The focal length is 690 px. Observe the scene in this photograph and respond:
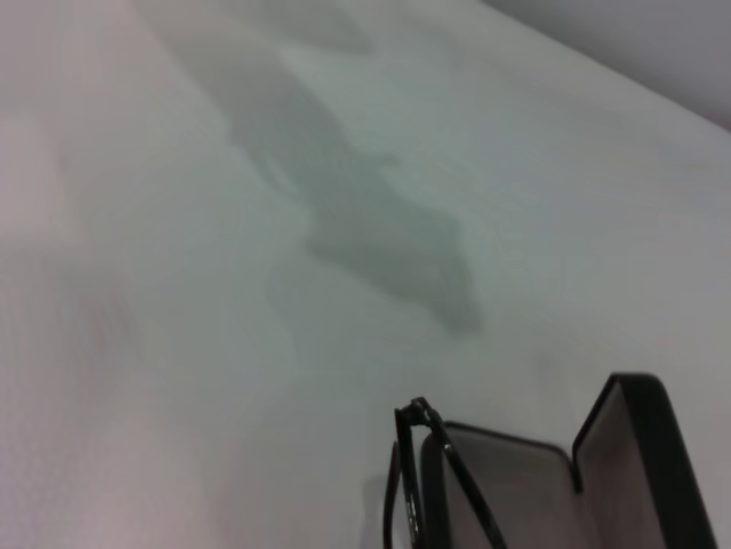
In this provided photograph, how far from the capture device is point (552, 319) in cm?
38.0

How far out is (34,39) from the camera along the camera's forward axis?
1.067 ft

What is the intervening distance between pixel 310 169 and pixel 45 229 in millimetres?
133

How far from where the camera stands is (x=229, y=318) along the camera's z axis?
282 mm

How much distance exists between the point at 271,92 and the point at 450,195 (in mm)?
116

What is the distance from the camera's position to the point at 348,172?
370 mm

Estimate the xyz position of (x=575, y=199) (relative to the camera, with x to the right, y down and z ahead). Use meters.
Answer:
(0.135, -0.051, 0.464)

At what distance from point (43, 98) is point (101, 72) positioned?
34mm

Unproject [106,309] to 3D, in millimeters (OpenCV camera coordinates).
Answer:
(-100, 12, 261)

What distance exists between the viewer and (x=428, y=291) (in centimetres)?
34.7

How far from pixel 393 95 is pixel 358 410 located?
224 mm

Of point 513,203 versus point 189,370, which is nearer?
point 189,370

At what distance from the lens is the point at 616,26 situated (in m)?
0.547

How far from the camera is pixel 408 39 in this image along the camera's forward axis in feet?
1.587

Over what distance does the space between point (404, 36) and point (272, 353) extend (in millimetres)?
291

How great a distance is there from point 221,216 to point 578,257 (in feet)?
0.746

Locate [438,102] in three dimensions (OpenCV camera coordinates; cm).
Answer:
(4.2, -11.4, 45.4)

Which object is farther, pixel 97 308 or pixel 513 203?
pixel 513 203

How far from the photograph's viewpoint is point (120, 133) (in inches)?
12.34

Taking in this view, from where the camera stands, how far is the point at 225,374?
0.267m
